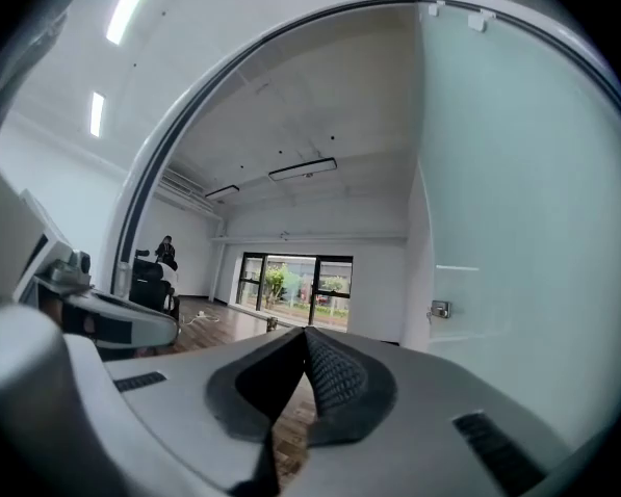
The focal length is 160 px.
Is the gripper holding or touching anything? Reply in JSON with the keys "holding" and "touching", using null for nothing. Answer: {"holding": null, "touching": null}
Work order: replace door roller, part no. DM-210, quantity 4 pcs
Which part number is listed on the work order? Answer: DM-210
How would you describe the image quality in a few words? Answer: Strong fisheye distortion, slightly soft, dark corners
depth check: the handle at (441, 311) beyond the point at (229, 294)? Reply YES or NO. Answer: NO
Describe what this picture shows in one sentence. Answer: A wide-angle view over a gripper looks through an opening beside a frosted glass panel into a mostly empty white room with a wooden floor, a dark chair, a person and windows at the far end.
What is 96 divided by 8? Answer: 96 divided by 8 is 12.
How far is it from the handle at (441, 311) over to the point at (226, 334)? Report lengths in meters. Round it. Tell me briefly. Answer: Estimated: 2.9 meters.
